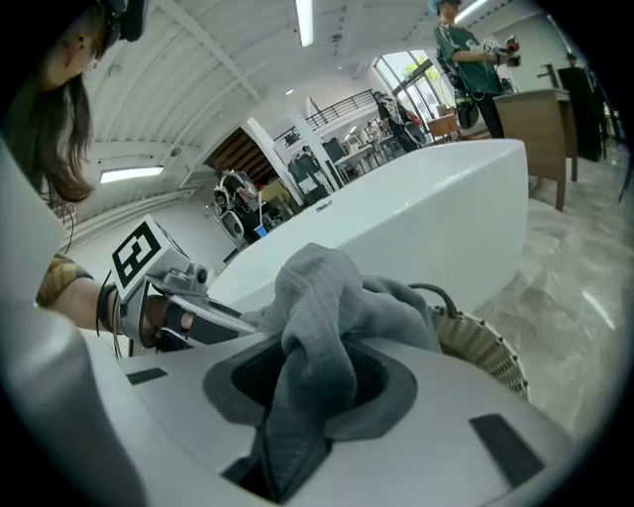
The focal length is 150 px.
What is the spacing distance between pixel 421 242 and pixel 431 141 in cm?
398.8

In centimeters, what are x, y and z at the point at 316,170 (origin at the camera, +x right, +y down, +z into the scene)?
(4.6, -178.9, 288.4)

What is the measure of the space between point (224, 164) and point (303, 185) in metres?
2.555

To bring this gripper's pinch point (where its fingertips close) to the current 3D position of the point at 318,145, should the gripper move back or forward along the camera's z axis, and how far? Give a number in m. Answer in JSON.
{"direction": "forward", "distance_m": 2.303}

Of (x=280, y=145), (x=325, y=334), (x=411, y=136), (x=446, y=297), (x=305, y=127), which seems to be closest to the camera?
(x=325, y=334)

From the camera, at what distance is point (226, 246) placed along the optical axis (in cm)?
422.1

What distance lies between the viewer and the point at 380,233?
267 mm

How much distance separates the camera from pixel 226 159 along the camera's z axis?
3072mm

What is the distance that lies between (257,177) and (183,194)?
7.045 feet

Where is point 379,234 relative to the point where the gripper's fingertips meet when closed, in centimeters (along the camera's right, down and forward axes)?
(13.1, -9.5, 16.2)

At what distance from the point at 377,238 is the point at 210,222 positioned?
5.034 m

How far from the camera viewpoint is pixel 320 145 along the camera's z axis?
2409 mm

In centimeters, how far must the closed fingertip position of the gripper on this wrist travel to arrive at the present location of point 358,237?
21.1

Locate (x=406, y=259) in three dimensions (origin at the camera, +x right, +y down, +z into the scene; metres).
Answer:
(0.195, 0.008, 0.286)

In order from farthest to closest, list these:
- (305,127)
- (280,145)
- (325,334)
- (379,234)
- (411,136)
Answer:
(280,145) > (305,127) > (411,136) > (379,234) > (325,334)

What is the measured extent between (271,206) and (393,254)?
268.6cm

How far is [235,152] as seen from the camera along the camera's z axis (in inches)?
119.34

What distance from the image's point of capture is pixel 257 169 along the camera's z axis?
3.854 m

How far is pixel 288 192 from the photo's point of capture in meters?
3.011

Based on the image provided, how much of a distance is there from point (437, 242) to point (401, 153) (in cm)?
309.1

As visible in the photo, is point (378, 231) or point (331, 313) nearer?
point (331, 313)

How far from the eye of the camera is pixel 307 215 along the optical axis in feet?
2.849

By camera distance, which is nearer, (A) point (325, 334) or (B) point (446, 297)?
(A) point (325, 334)

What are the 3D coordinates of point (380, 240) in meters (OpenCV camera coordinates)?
(0.128, -0.031, 0.272)

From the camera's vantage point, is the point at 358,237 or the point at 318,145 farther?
the point at 318,145

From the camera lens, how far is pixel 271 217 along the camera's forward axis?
3062mm

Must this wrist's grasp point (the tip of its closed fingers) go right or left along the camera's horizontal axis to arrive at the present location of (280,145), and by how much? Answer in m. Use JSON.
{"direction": "left", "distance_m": 0.906}
